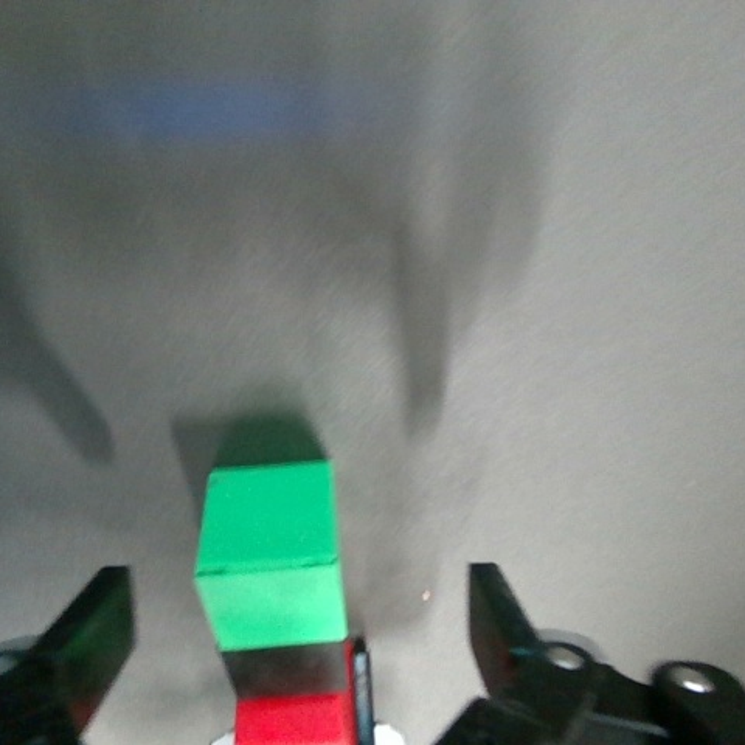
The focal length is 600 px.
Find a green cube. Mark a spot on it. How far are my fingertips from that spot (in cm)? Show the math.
Where the fingertips would meet: at (302, 606), depth ≈ 16.4 cm
Green cube: at (267, 575), depth ≈ 13.8 cm
Ahead = object depth - fingertip depth = 13.8 - 16.4 = -2.6 cm
Right of the fingertips ≈ -0.6 cm
Down from the fingertips ≈ -1.7 cm
Total distance = sqrt(ahead^2 + right^2 + down^2) = sqrt((-2.6)^2 + (-0.6)^2 + (-1.7)^2) = 3.2 cm
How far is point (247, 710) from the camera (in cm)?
19.2
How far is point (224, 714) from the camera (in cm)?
26.9
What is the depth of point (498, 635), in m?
0.12
